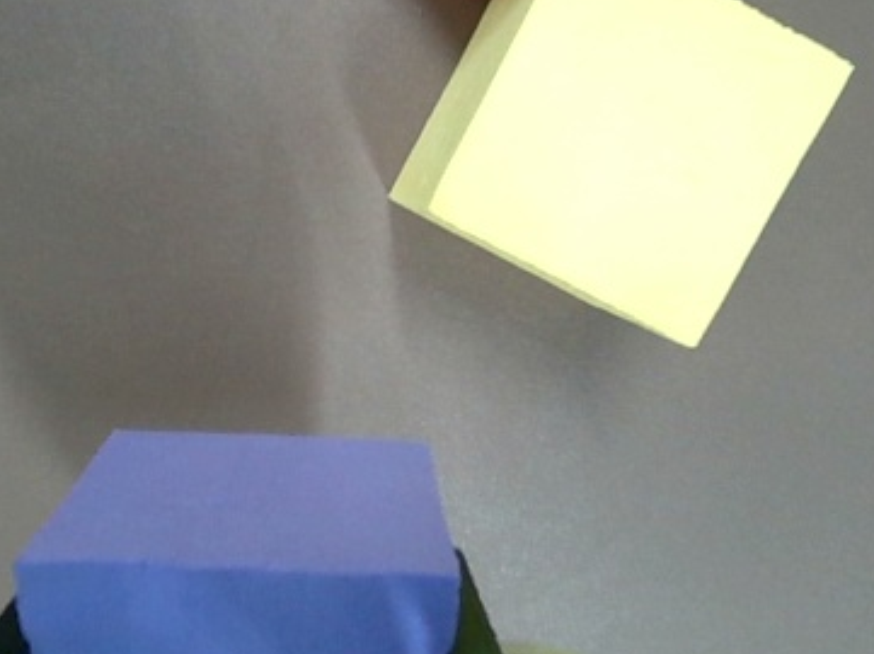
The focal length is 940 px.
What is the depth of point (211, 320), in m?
0.24
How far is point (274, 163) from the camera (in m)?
0.23
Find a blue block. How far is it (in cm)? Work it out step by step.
Pixel: (243, 599)
Edge pixels: (27, 637), (451, 637)
Apparent span = 451 - 27 = 424 px
Actual span ≈ 5.6 cm
Depth = focal length * actual span / apparent span = 940 * 5.6 / 424 = 12.4 cm
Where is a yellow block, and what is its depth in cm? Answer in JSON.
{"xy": [625, 122], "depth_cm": 17.7}
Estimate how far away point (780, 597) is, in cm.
25.4
